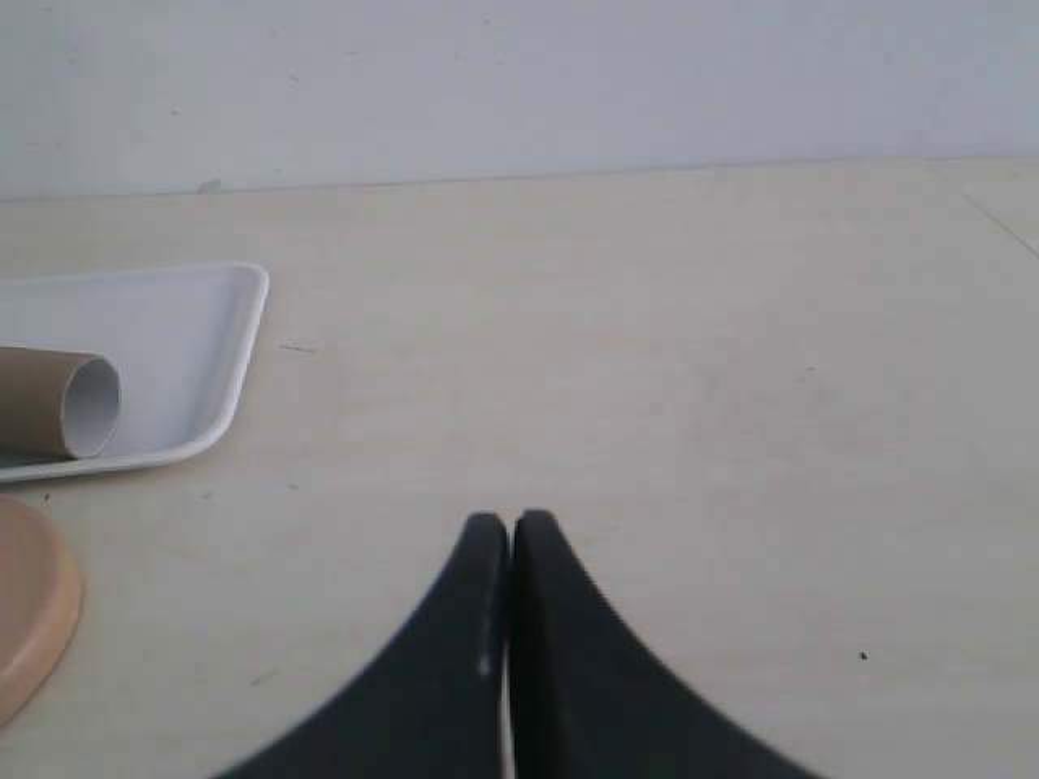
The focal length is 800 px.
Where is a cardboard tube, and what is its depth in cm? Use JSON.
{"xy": [59, 396], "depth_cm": 38.2}
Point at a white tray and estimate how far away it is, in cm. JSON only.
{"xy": [174, 328], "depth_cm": 50.6}
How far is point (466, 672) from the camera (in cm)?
7.5
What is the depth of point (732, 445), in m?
0.400
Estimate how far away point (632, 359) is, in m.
0.466
